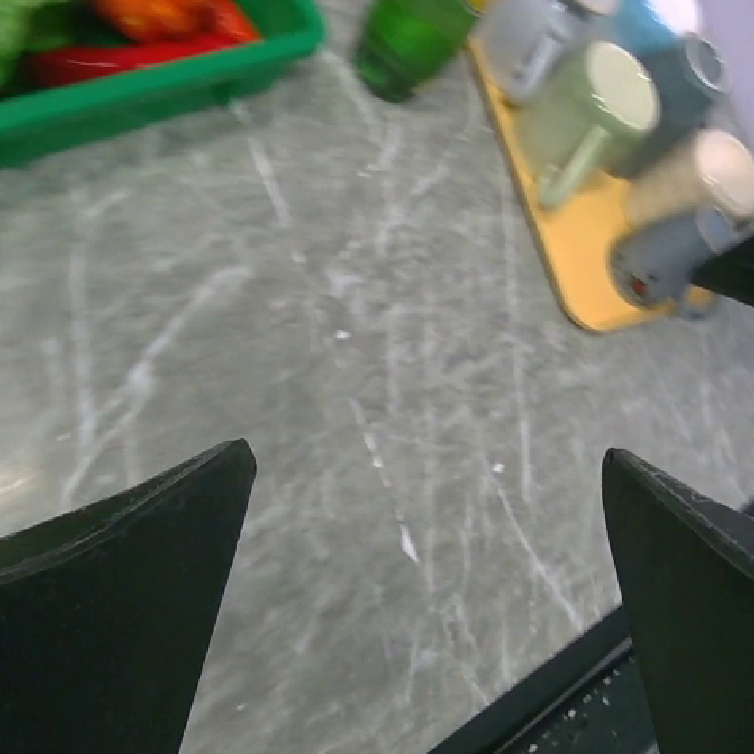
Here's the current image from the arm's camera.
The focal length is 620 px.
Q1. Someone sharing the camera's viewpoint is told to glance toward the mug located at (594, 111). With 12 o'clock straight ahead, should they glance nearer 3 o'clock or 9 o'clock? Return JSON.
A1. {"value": "3 o'clock"}

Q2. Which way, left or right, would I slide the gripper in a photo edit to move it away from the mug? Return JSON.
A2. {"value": "left"}

